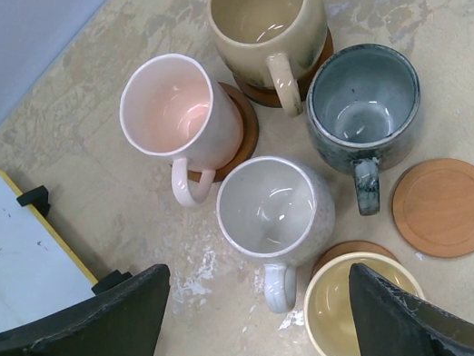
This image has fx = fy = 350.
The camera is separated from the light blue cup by 33.3 cm.
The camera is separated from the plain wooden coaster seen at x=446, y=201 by 31.6 cm.
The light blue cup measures 8.9 cm across.
